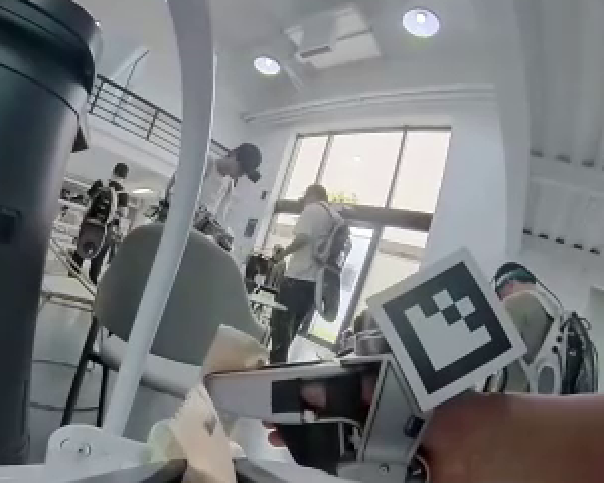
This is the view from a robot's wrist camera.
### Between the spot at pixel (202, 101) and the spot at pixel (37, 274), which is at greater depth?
spot at pixel (37, 274)

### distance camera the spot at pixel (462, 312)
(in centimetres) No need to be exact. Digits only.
16

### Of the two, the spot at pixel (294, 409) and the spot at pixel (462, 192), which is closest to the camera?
spot at pixel (294, 409)

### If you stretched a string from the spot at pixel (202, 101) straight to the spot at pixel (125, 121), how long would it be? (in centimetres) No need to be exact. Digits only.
618

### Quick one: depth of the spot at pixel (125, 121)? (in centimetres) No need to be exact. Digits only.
500

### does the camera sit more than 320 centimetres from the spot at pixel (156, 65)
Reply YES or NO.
YES

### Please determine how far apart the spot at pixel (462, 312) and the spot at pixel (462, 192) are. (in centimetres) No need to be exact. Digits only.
500

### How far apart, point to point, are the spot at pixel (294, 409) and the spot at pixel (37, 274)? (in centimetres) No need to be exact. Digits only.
46

